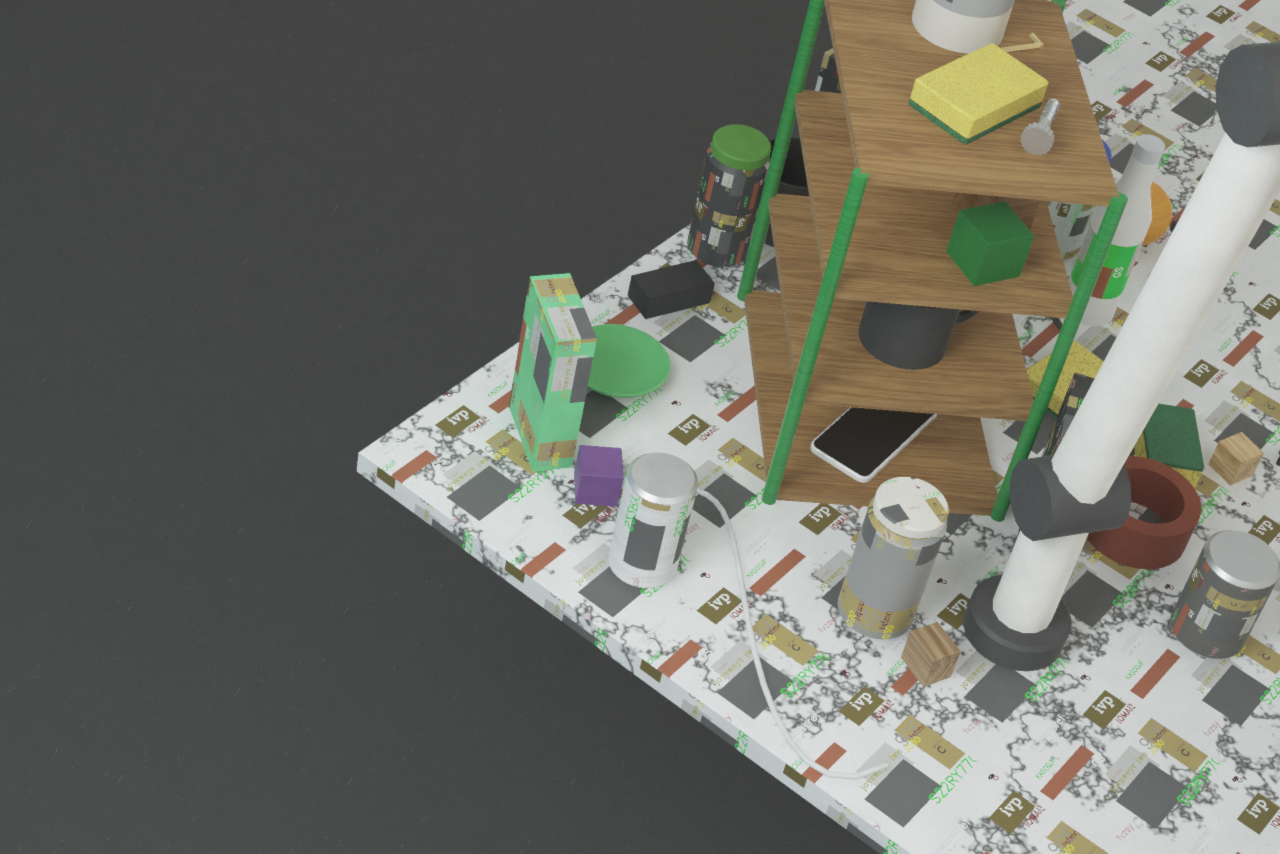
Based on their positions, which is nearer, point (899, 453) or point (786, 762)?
point (786, 762)

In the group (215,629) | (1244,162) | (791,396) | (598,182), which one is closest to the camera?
(1244,162)

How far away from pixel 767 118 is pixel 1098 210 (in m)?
1.396

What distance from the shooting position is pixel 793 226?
2.376 m

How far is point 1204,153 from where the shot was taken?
111.76 inches

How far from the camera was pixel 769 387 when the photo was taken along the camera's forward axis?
239.5cm

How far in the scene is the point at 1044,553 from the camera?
2.100m

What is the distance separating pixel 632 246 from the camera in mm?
3536

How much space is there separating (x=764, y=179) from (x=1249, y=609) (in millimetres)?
680

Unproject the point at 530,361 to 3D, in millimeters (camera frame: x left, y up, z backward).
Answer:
(105, 63, -2238)

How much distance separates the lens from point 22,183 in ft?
11.214

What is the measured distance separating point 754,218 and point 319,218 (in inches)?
44.82

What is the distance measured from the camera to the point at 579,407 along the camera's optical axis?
87.53 inches

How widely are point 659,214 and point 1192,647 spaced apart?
61.31 inches

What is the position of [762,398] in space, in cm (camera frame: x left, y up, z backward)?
(-12.5, 2.9, -238.1)

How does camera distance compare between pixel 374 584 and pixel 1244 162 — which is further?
pixel 374 584

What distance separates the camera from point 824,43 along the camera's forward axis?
400.8 centimetres
